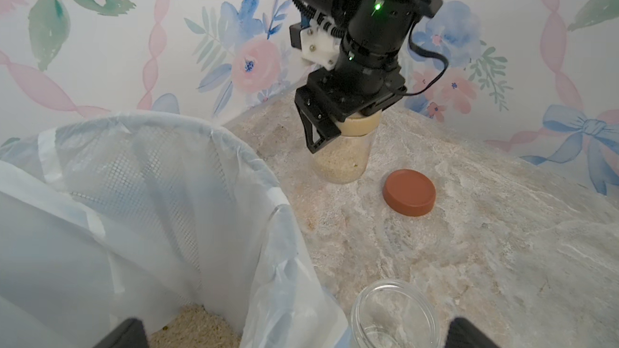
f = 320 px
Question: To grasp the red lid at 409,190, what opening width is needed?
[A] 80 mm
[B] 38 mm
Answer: A

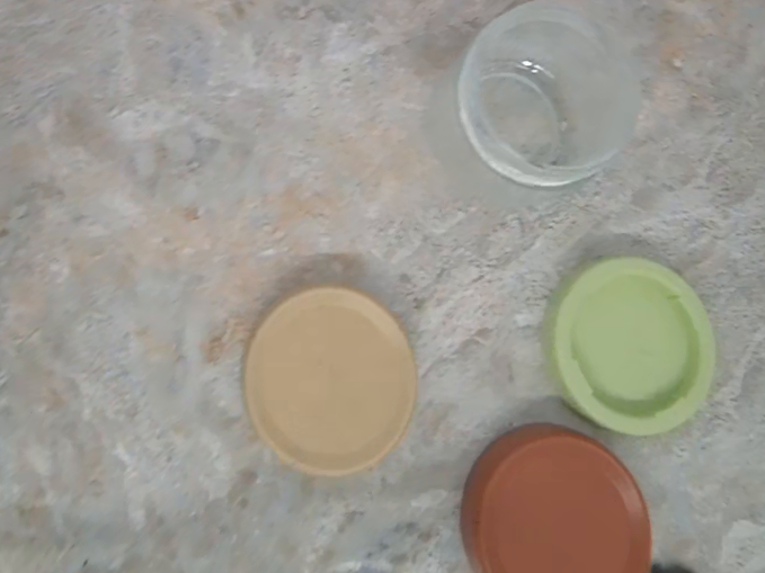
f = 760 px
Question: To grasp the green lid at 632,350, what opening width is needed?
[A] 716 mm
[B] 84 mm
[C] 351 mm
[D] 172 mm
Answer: B

